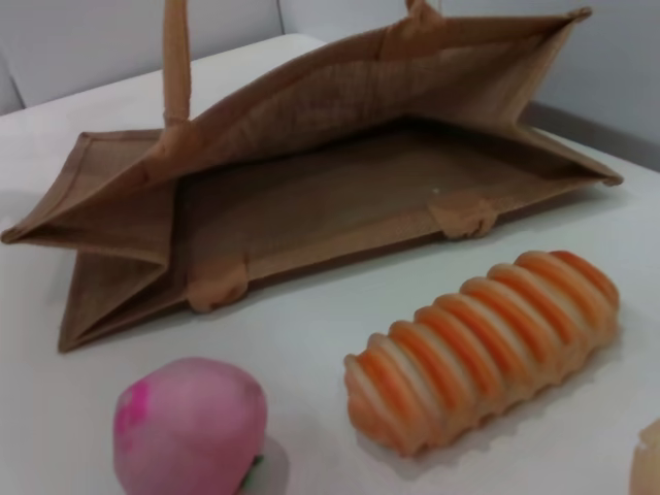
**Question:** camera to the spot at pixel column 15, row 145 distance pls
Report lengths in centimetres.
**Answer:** The camera is 71.3 centimetres from the spot at pixel column 15, row 145.

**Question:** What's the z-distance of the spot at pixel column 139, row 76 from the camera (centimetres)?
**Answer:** Approximately 87.3 centimetres.

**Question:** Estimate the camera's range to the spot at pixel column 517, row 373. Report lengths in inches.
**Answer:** Estimated at 12.1 inches.

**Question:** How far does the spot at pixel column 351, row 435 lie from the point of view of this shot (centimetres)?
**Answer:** Roughly 32.5 centimetres from the viewpoint.

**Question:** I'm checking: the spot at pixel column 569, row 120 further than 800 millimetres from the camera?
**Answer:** No.

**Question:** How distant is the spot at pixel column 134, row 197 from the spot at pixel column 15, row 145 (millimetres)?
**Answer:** Straight line: 335 millimetres.

